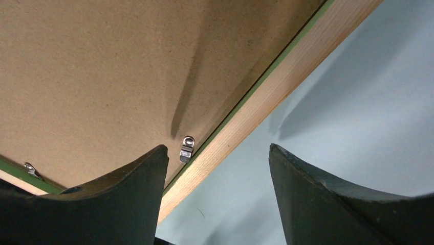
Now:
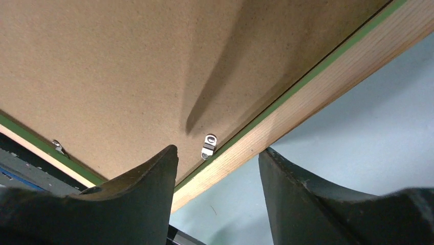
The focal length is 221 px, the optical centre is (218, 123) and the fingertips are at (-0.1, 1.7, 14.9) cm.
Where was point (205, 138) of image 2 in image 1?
[183, 141]
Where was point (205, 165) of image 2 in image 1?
[186, 167]
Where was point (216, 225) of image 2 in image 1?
[207, 229]
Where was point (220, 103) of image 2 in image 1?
[194, 104]
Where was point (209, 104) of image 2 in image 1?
[183, 106]
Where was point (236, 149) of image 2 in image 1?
[213, 146]
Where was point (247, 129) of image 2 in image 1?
[222, 126]
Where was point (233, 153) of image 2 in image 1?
[211, 151]
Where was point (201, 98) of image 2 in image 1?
[175, 100]
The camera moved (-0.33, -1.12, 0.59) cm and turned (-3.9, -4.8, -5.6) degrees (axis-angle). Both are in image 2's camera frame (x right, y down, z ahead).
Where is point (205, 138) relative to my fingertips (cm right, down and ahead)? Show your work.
In image 1: (183, 141)
Lens distortion: small
Without the rotation = (183, 141) rotated by (3.9, 4.8, 5.6) degrees = (201, 123)
Parallax in y = 123 - 138 = -15 px
Pixels from centre = 123 - 123 = 0 px
Depth = (focal length * move down - pixels from centre * move ahead) / parallax = (221 * (-1.12) - 0 * 0.59) / (-15) = (-247.52 - 0) / (-15) = -247.52 / (-15) = 16.5 cm
Right of the camera = (x - centre x) * depth / focal length = (205 - 218) * 16.5 / 221 = -1.0 cm
Down from the camera = (y - centre y) * depth / focal length = (138 - 123) * 16.5 / 221 = 1.1 cm
From the fingertips = (right, down, depth) - fingertips = (-1.0, 1.1, 16.5) - (-0.1, 1.7, 14.9) = (-0.9, -0.6, 1.6) cm
If I closed now, would that point be between the fingertips? maybe
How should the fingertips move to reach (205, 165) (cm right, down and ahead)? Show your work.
In image 1: (186, 167)
Lens distortion: small
Without the rotation = (186, 167) rotated by (3.9, 4.8, 5.6) degrees = (202, 149)
Parallax in y = 149 - 165 = -16 px
Pixels from centre = 149 - 123 = 26 px
Depth = (focal length * move down - pixels from centre * move ahead) / parallax = (221 * (-1.12) - 26 * 0.59) / (-16) = (-247.52 - 15.34) / (-16) = -262.86 / (-16) = 16.4 cm
Right of the camera = (x - centre x) * depth / focal length = (205 - 218) * 16.4 / 221 = -1.0 cm
Down from the camera = (y - centre y) * depth / focal length = (165 - 123) * 16.4 / 221 = 3.1 cm
From the fingertips = (right, down, depth) - fingertips = (-1.0, 3.1, 16.4) - (-0.1, 1.7, 14.9) = (-0.9, 1.4, 1.5) cm
If I closed now, would that point be between the fingertips? no
